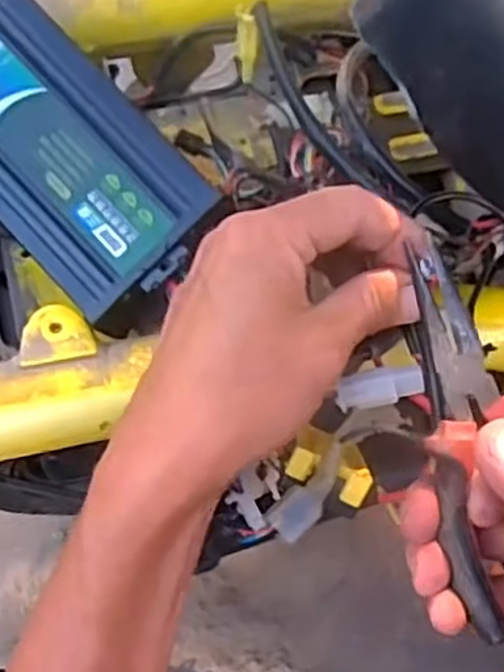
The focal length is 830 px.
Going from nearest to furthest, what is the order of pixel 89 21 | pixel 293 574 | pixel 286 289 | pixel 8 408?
1. pixel 286 289
2. pixel 8 408
3. pixel 89 21
4. pixel 293 574

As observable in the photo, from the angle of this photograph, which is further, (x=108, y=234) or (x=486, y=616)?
(x=108, y=234)

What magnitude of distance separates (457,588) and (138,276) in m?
0.195

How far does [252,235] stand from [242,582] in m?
0.662

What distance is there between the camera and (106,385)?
380 millimetres

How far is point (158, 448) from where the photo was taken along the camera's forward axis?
0.297 m

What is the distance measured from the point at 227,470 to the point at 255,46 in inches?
10.26

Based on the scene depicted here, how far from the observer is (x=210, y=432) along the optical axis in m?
0.296

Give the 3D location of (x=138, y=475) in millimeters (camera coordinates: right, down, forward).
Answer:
(-41, 50, 294)

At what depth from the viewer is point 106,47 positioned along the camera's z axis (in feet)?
1.579

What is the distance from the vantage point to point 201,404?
297 mm

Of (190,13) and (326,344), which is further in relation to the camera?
(190,13)

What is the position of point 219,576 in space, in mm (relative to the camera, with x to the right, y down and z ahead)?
(-36, 267, 890)

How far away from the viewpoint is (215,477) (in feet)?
0.975

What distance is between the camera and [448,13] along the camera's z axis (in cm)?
30.4

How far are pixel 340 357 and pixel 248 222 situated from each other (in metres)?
0.060

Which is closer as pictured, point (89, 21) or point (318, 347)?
point (318, 347)

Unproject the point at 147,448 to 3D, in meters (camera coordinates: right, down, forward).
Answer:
(-0.038, 0.041, 0.299)

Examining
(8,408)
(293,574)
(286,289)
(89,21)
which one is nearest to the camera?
(286,289)

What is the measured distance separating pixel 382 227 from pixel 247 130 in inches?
7.61

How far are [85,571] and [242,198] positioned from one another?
19.7 cm

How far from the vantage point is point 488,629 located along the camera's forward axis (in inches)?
12.05

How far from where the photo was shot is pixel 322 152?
43.2 centimetres
